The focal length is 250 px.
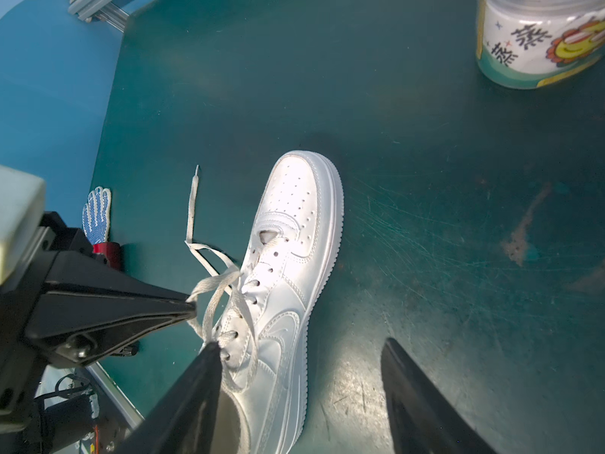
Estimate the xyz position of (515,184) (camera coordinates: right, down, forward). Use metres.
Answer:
(0.158, -0.030, 0.192)

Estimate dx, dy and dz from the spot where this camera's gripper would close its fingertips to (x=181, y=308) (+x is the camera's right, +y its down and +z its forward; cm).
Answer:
(-7.3, 0.4, 6.5)

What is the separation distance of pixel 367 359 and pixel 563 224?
17.4cm

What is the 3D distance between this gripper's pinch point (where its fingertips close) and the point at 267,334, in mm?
112

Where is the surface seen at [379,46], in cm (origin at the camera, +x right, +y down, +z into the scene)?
(7.9, -17.5, 25.3)

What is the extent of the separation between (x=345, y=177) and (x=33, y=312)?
9.39 inches

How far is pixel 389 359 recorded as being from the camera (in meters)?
0.084

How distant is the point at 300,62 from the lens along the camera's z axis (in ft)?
0.994

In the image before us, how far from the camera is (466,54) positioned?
0.213 m

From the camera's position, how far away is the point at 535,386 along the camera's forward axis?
0.182 meters

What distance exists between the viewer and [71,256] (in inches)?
5.52

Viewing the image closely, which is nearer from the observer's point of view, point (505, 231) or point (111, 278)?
point (111, 278)

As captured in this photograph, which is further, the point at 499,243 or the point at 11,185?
the point at 499,243

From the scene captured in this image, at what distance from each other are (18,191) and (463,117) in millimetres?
280

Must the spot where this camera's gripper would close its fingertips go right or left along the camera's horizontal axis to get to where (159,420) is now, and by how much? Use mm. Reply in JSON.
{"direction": "left", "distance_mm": 31}

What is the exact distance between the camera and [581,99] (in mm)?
177

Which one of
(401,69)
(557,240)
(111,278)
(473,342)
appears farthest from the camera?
(401,69)

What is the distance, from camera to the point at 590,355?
6.69 inches

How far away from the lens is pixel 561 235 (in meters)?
0.179

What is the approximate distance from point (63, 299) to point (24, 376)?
37 millimetres

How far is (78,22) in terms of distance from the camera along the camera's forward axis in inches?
21.96

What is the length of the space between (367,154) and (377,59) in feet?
0.309

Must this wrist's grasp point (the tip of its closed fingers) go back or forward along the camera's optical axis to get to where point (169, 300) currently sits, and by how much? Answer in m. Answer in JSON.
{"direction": "forward", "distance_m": 0.061}

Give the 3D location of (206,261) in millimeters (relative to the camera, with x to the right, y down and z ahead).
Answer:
(-135, 44, 357)

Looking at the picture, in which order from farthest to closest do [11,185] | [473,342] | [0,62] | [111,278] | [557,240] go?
[0,62] → [473,342] → [557,240] → [111,278] → [11,185]

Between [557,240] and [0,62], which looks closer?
[557,240]

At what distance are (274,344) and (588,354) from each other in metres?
0.204
